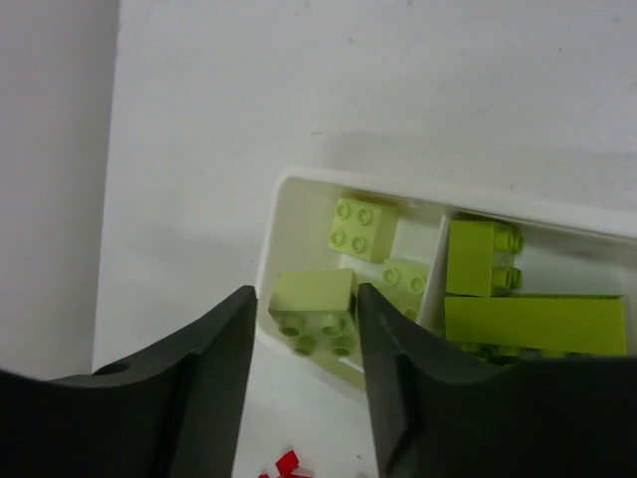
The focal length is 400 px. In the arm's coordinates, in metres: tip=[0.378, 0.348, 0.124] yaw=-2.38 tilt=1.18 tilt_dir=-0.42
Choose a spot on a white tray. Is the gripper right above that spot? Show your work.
White tray: pixel (580, 249)
Where the gripper would land: (310, 292)
Gap right in the picture: about 0.077 m
Gap up in the picture: about 0.017 m
Picture right, in the arm's axes = (cos(yaw), sin(yaw)) = (cos(-2.38), sin(-2.38)) = (-0.724, -0.690)
Picture up, in the arm's axes = (-sin(yaw), cos(yaw)) = (0.690, -0.724)
Move = gap right * picture right + gap up * picture up = 0.077 * (-0.724, -0.690) + 0.017 * (0.690, -0.724) = (-0.044, -0.065) m
Target = tip + move = (0.378, 0.348) + (-0.044, -0.065) = (0.334, 0.283) m
Distance to move = sqrt((-0.044)^2 + (-0.065)^2) = 0.078 m
Lined up (within 0.02 m)? 0.078 >= 0.02, so no
